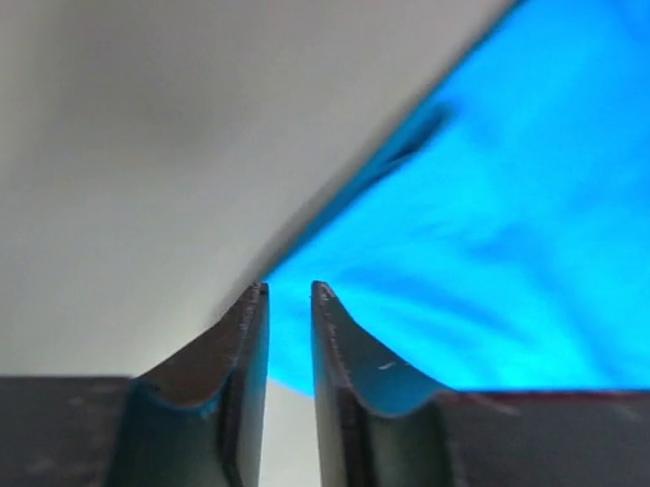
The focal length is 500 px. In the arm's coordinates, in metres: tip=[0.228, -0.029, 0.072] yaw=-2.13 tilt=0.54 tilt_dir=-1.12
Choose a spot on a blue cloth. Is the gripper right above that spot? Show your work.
Blue cloth: at (533, 199)
Going straight down, the gripper lands at: (241, 210)
Error right in the image ~ 0.140 m
Error up in the image ~ -0.009 m, after correcting for the viewing angle (in raw pixels, the point is above the landing spot)
Image right, in the arm's axes = (cos(yaw), sin(yaw)) = (cos(-2.13), sin(-2.13)) = (-0.531, -0.848)
Image up, in the arm's axes = (-sin(yaw), cos(yaw)) = (0.848, -0.531)
Move = error right * image right + error up * image up = 0.140 * (-0.531, -0.848) + (-0.009) * (0.848, -0.531) = (-0.082, -0.114) m
Goal = tip + move = (0.228, -0.029) + (-0.082, -0.114) = (0.146, -0.143) m
Length of the move = sqrt((-0.082)**2 + (-0.114)**2) = 0.140 m
Lined up (within 0.02 m)? 0.140 >= 0.02, so no
